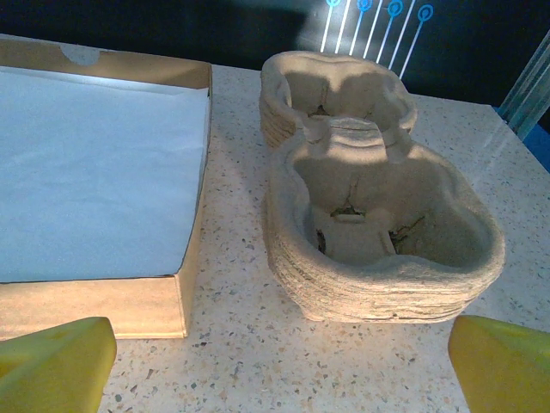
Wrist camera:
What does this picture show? It shows a molded pulp carrier and a shallow cardboard box with a pale blue sheet inside on a speckled surface, with yellow gripper fingers at the bottom corners.
What distance is the point at (192,266) from the camera at, in inches? Digits only. 6.8
In the actual world, the point at (192,266) is how far from the stacked pulp carriers at (378,232), in inches? Digits only. 4.2
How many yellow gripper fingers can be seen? Two yellow gripper fingers are visible.
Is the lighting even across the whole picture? No, warm light falls on parts of the scene while other areas are in bluish shadow.
Is the point at (486,50) nearer the camera than the stacked pulp carriers at (378,232), or is it the reverse? stacked pulp carriers at (378,232)
